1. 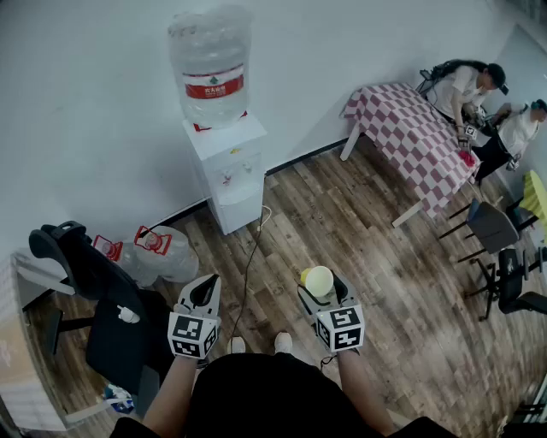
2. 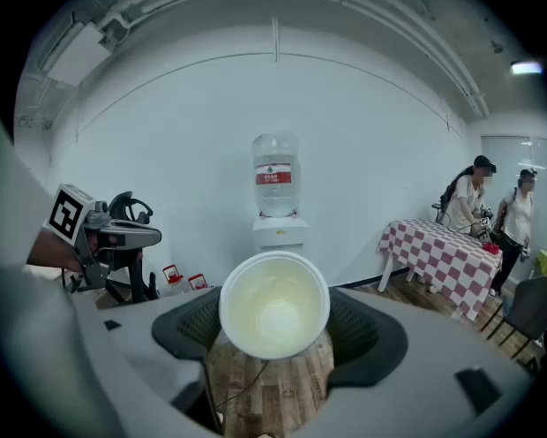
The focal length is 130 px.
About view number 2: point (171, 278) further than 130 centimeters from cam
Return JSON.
{"estimate": false}
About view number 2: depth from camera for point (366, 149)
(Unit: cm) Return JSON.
{"estimate_cm": 80.5}
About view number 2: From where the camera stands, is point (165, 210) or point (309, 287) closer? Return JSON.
{"estimate": "point (309, 287)"}
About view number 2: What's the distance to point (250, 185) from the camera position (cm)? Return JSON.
{"estimate_cm": 86.5}
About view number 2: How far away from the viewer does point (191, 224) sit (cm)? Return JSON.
{"estimate_cm": 92.6}
